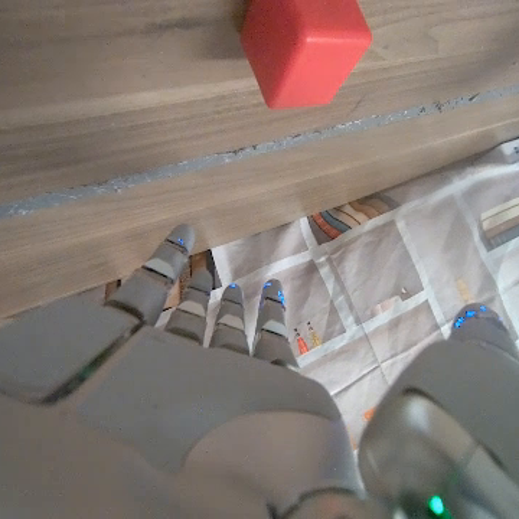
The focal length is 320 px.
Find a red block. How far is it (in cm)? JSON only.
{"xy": [306, 36], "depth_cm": 12.8}
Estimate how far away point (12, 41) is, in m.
0.126
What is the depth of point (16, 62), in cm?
13.3
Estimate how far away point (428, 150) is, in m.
0.511
